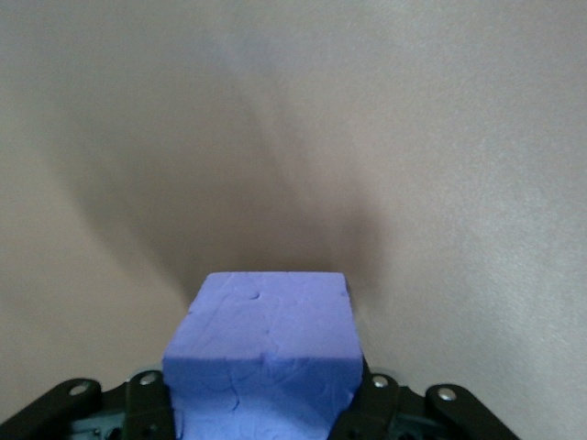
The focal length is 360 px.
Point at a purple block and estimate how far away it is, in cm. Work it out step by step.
Location: (263, 355)
Endpoints: (163, 356), (361, 356)
Span in the image = 361 - 163 = 198 px
Physical span: about 5.8 cm
Distance from the camera = focal length * physical span / span in the image = 360 * 5.8 / 198 = 10.5 cm
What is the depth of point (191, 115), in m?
0.16
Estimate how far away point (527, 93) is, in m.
0.13
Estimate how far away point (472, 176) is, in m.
0.14
